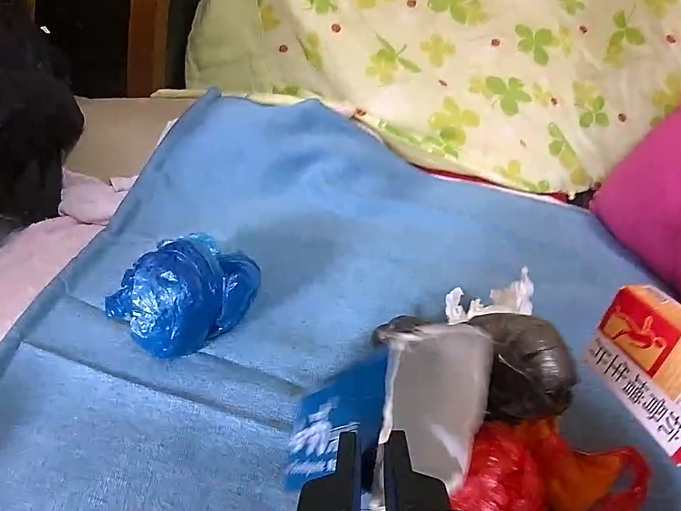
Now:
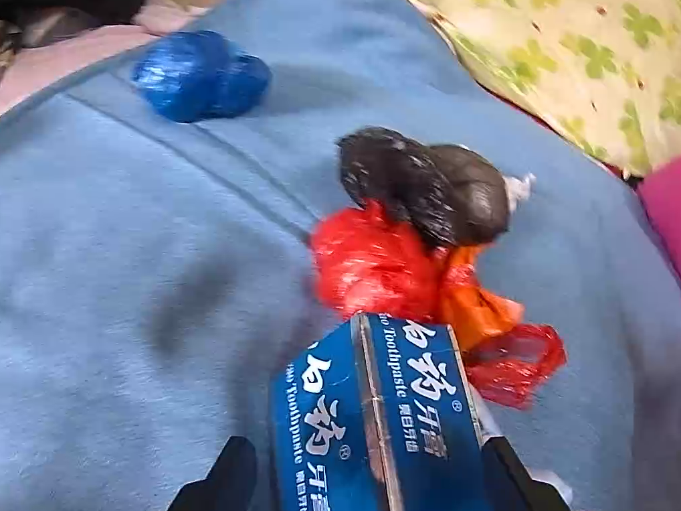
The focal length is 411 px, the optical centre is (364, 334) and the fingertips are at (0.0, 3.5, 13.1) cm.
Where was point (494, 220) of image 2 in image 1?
[564, 379]
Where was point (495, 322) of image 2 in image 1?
[602, 483]
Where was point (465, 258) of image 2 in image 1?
[551, 426]
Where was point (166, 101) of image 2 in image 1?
[168, 347]
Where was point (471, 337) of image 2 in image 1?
[585, 499]
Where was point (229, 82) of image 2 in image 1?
[226, 300]
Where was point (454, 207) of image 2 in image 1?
[529, 385]
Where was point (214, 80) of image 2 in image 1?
[210, 305]
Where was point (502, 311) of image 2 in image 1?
[604, 469]
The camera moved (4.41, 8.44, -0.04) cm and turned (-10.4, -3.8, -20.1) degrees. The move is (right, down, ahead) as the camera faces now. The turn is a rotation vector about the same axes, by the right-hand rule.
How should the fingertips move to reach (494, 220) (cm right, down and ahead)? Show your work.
Same point in image 1: (564, 379)
Lens distortion: too large to triangulate
Depth: about 18.9 cm
Right of the camera: about 6.4 cm
Down from the camera: about -5.6 cm
Offset = (right, down, depth) - fingertips = (6.4, -5.6, 18.9) - (0.0, 3.5, 13.1) = (6.4, -9.1, 5.8) cm
Between the fingers? no
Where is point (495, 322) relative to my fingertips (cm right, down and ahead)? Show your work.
Same point in image 1: (602, 483)
Lens distortion: too large to triangulate
Depth: about 17.5 cm
Right of the camera: about 5.8 cm
Down from the camera: about -0.5 cm
Offset = (right, down, depth) - fingertips = (5.8, -0.5, 17.5) - (0.0, 3.5, 13.1) = (5.8, -4.0, 4.4) cm
Between the fingers? no
